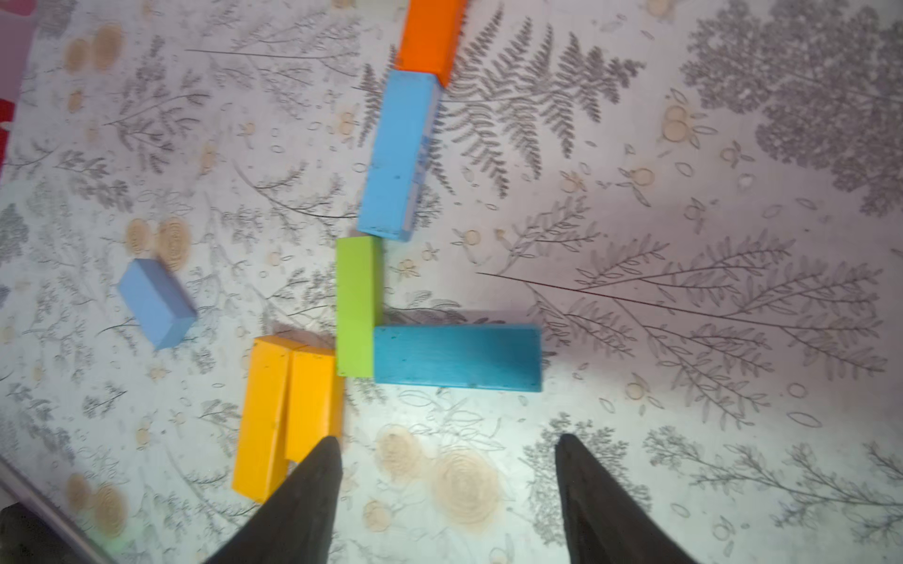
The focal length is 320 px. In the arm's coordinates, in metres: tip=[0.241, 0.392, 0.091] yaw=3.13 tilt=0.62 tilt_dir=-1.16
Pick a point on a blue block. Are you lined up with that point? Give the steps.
Blue block: at (490, 357)
Going straight down, the gripper lands at: (489, 390)
Error right in the picture ≈ 0.003 m
Error up in the picture ≈ 0.019 m
Picture right, in the arm's axes = (cos(yaw), sin(yaw)) = (cos(3.13), sin(3.13)) = (-1.000, 0.012)
Picture up, in the arm's axes = (-sin(yaw), cos(yaw)) = (-0.012, -1.000)
Move = error right × picture right + error up × picture up = 0.003 × (-1.000, 0.012) + 0.019 × (-0.012, -1.000) = (-0.003, -0.019) m
New position = tip + move = (0.241, 0.392) + (-0.003, -0.019) = (0.238, 0.373) m
Length of the move = √((-0.003)² + (-0.019)²) = 0.019 m
Lined up (within 0.02 m)? 0.019 < 0.02, so yes
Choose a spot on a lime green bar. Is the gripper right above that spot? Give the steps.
Lime green bar: at (359, 251)
Going straight down, the gripper lands at: (489, 390)
Error right in the picture ≈ -0.072 m
Error up in the picture ≈ 0.072 m
Picture right, in the arm's axes = (cos(yaw), sin(yaw)) = (cos(3.13), sin(3.13)) = (-1.000, 0.012)
Picture up, in the arm's axes = (-sin(yaw), cos(yaw)) = (-0.012, -1.000)
Move = error right × picture right + error up × picture up = -0.072 × (-1.000, 0.012) + 0.072 × (-0.012, -1.000) = (0.071, -0.073) m
New position = tip + move = (0.241, 0.392) + (0.071, -0.073) = (0.312, 0.319) m
Length of the move = √(0.071² + (-0.073)²) = 0.102 m
Lined up (within 0.02 m)? 0.102 ≥ 0.02, so no
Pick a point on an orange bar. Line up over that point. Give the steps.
Orange bar: at (431, 48)
Going straight down, the gripper lands at: (489, 390)
Error right in the picture ≈ -0.027 m
Error up in the picture ≈ 0.174 m
Picture right, in the arm's axes = (cos(yaw), sin(yaw)) = (cos(3.13), sin(3.13)) = (-1.000, 0.012)
Picture up, in the arm's axes = (-sin(yaw), cos(yaw)) = (-0.012, -1.000)
Move = error right × picture right + error up × picture up = -0.027 × (-1.000, 0.012) + 0.174 × (-0.012, -1.000) = (0.025, -0.174) m
New position = tip + move = (0.241, 0.392) + (0.025, -0.174) = (0.266, 0.218) m
Length of the move = √(0.025² + (-0.174)²) = 0.176 m
Lined up already (within 0.02 m)? 0.176 ≥ 0.02, so no
